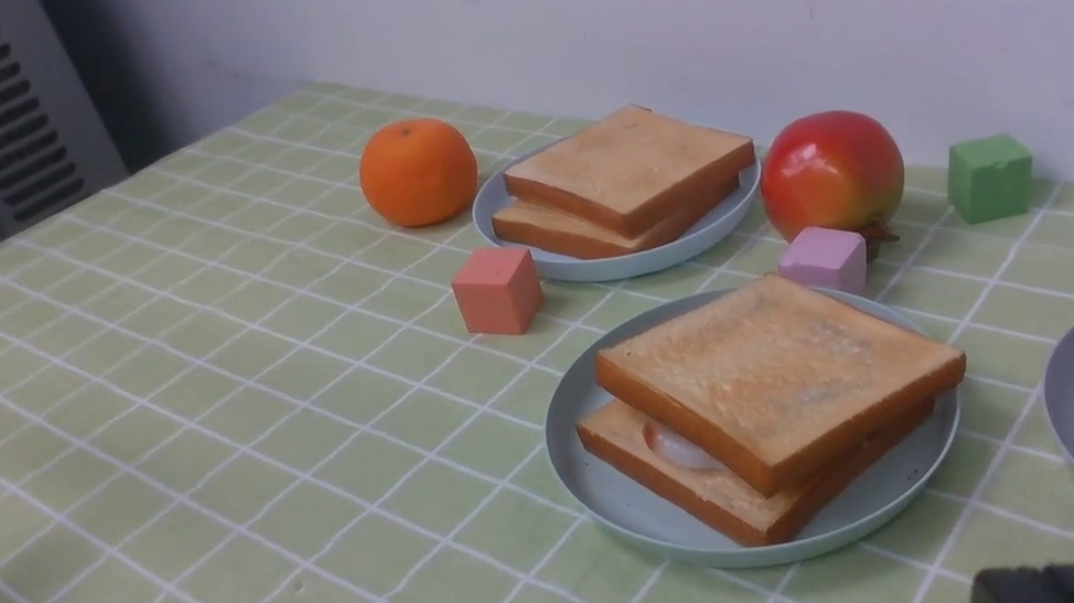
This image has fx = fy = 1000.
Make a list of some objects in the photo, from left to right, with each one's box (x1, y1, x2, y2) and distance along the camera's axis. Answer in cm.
orange fruit: [359, 118, 479, 228]; 65.6 cm
red cube: [451, 247, 543, 335]; 54.9 cm
round gray plate: [472, 141, 761, 282]; 59.2 cm
toast sandwich: [493, 177, 739, 260]; 63.3 cm
toast sandwich: [504, 106, 755, 237]; 62.0 cm
round gray plate: [545, 290, 959, 568]; 44.2 cm
toast sandwich: [578, 400, 934, 547]; 45.2 cm
toast sandwich: [595, 273, 966, 497]; 42.6 cm
red apple: [760, 110, 905, 246]; 52.6 cm
pink cube: [778, 227, 867, 294]; 51.3 cm
green cube: [947, 134, 1032, 224]; 56.5 cm

